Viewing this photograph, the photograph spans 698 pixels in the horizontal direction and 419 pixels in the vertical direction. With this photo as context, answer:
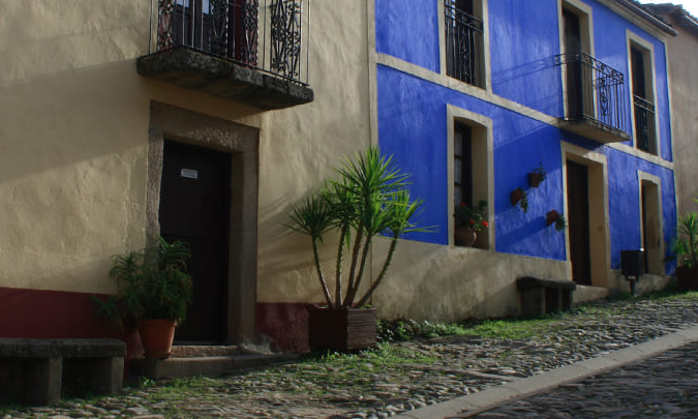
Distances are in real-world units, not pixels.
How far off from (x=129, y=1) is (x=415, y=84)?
14.7ft

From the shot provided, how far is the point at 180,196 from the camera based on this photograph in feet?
31.7

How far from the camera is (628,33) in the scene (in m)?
18.4

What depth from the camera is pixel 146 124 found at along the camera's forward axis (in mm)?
9066

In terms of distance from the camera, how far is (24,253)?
314 inches

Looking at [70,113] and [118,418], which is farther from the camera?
[70,113]

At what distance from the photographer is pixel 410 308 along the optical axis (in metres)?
11.7

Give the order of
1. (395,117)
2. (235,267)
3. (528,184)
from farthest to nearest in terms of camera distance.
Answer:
1. (528,184)
2. (395,117)
3. (235,267)

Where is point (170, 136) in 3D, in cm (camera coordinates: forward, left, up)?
(934, 175, 72)

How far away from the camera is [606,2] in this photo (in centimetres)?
1758

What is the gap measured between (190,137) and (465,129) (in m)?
5.36

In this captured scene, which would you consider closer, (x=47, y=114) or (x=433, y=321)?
(x=47, y=114)

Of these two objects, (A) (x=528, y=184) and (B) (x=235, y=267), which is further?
(A) (x=528, y=184)

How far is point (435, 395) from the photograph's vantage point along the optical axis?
7689 millimetres

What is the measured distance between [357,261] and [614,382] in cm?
379

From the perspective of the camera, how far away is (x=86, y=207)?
334 inches

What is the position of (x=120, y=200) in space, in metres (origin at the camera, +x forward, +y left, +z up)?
(8.77, 2.09, 0.09)

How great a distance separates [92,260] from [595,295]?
9.68 m

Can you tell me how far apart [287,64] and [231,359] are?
3252 millimetres

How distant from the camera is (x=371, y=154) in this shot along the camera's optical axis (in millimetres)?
10218

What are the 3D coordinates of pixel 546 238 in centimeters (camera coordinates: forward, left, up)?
(1479, -298, -43)

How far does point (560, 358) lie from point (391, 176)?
2.61 m

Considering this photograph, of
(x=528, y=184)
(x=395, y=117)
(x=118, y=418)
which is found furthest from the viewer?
(x=528, y=184)
